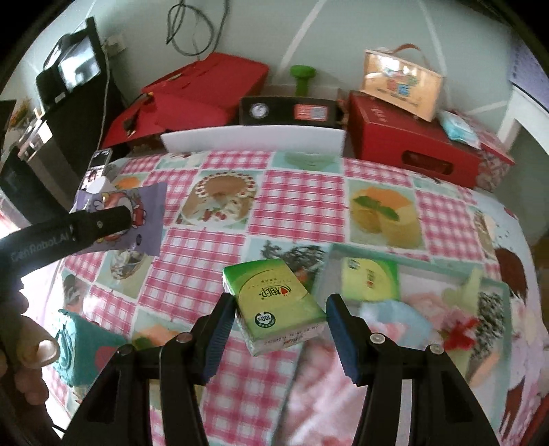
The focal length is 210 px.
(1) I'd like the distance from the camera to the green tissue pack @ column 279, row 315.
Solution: 4.3 inches
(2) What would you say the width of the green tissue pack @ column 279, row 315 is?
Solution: 1.7 inches
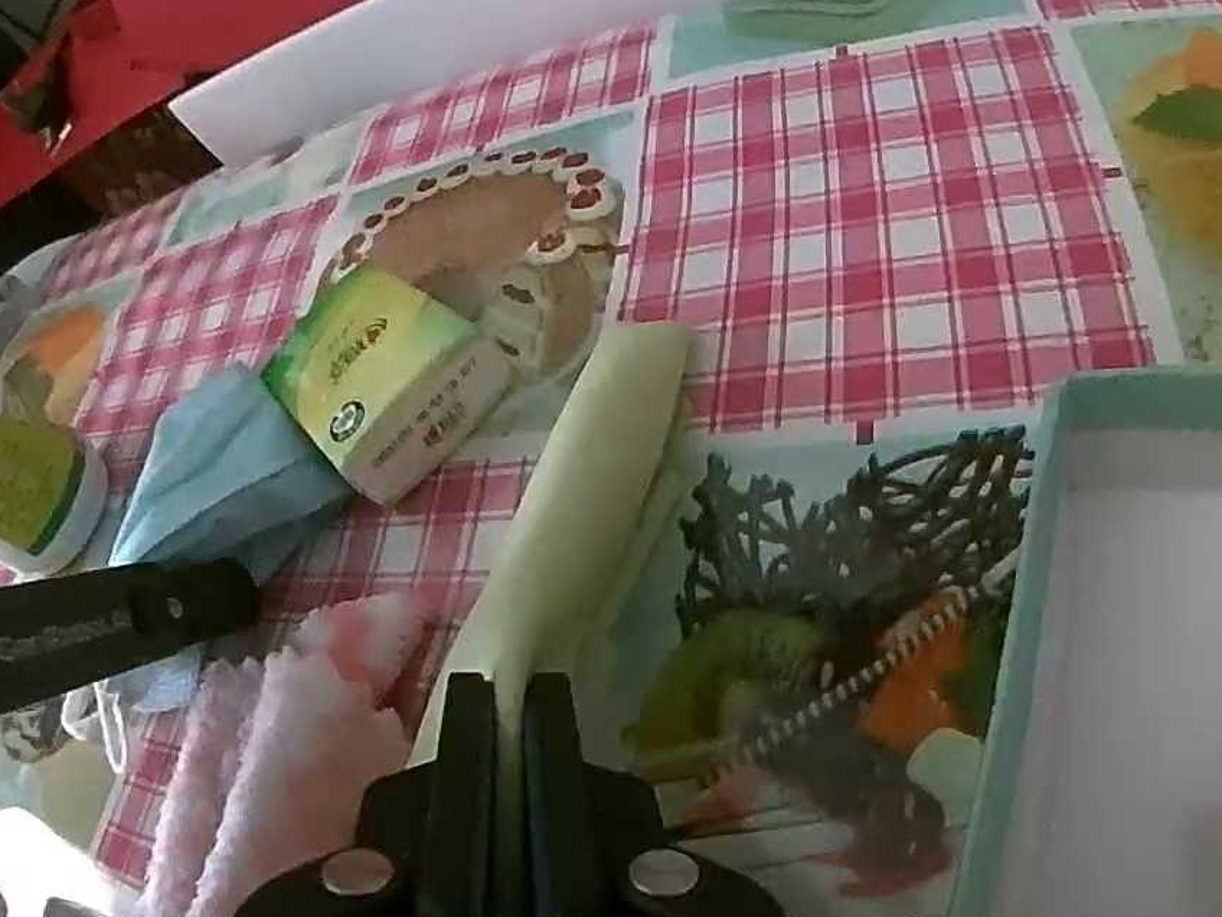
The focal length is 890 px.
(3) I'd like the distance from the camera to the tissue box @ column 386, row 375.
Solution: 8.0 inches
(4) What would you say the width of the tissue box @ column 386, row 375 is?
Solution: 1.7 inches
